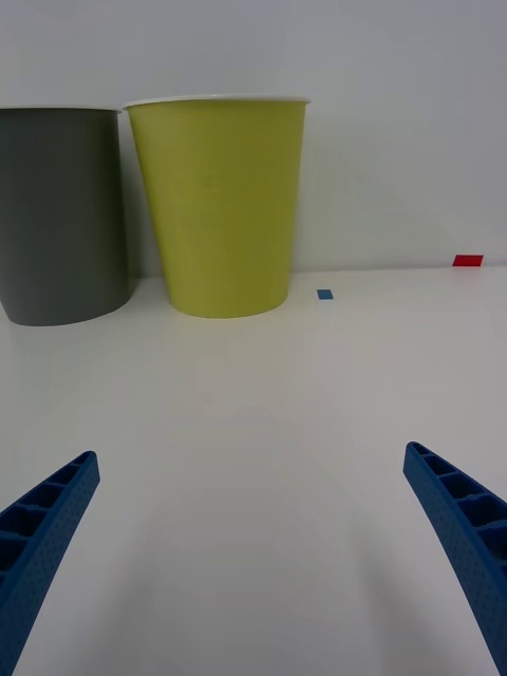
> Estimate the camera's range to the surface at (x=376, y=360).
A) 775 millimeters B) 398 millimeters
B
> Estimate the camera's range to the surface at (x=373, y=21).
A) 293 millimeters B) 515 millimeters C) 905 millimeters D) 1589 millimeters
B
> Estimate the camera's range to the light green bin at (x=221, y=206).
A) 204 millimeters B) 437 millimeters C) 45 millimeters D) 96 millimeters
B
> Estimate the camera's range to the gray bin at (x=58, y=210).
A) 440 millimeters B) 637 millimeters C) 922 millimeters D) 1335 millimeters
A
> Estimate the camera's range to the surface at (x=227, y=352).
A) 424 millimeters B) 199 millimeters
A
> Estimate the camera's range to the surface at (x=377, y=431).
A) 627 millimeters B) 304 millimeters
B
> Is the surface at (x=290, y=652) further back in the scene than the surface at (x=59, y=53)?
A) No B) Yes
A
> Distance between the light green bin at (x=221, y=206) and the gray bin at (x=58, y=210) please
A) 174 millimeters B) 82 millimeters C) 18 millimeters D) 39 millimeters
A
